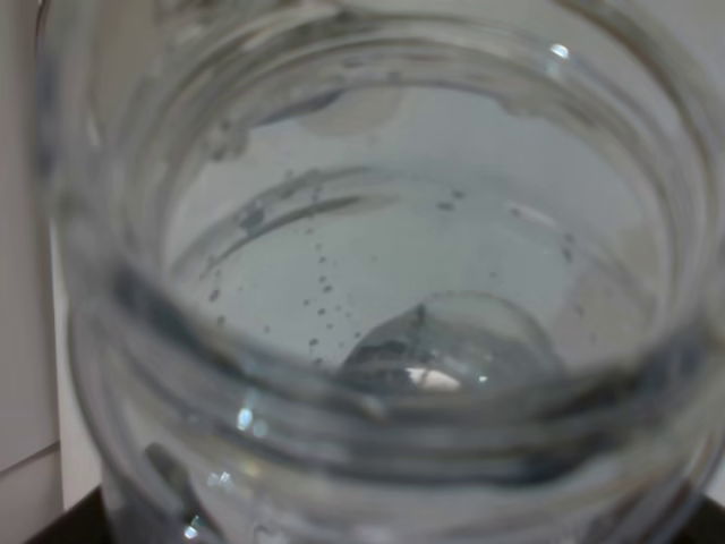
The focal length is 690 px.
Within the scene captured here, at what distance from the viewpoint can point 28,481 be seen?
404 mm

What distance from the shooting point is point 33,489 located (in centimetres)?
40.3

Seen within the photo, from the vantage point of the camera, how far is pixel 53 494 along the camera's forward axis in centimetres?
39.1

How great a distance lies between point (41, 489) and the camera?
39.7 centimetres
